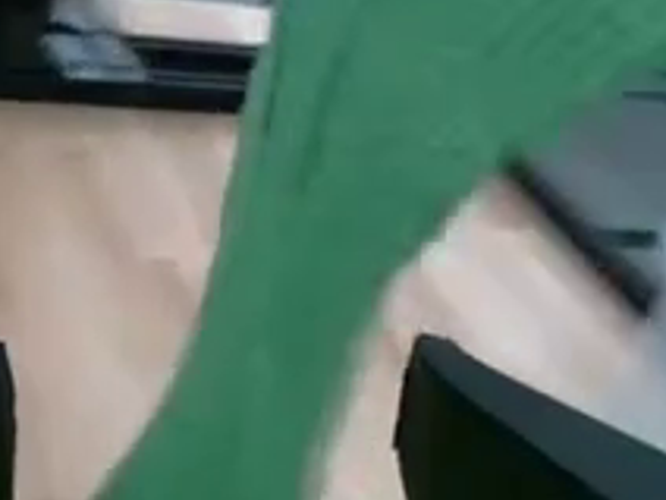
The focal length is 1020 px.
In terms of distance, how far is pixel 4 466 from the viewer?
3.63 inches

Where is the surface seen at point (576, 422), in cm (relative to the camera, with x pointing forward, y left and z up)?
(9.2, -2.0, -1.4)

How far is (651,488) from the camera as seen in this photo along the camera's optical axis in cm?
7.9

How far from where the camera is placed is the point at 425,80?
0.081 m

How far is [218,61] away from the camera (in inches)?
30.37

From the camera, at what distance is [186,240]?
23.61 inches

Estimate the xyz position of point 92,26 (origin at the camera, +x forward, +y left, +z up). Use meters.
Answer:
(0.718, 0.174, 0.162)

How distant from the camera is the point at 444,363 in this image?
10.2 centimetres

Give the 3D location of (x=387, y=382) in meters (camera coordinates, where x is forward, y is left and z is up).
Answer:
(0.563, -0.026, -0.070)

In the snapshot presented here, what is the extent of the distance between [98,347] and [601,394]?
294 mm

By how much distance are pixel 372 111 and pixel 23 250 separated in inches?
19.22

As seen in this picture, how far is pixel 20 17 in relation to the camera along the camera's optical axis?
635 mm

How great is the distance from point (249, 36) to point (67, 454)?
48.2 cm

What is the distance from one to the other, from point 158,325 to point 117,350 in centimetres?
3.4

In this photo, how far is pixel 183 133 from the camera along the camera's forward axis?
697 millimetres

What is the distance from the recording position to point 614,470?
0.270ft
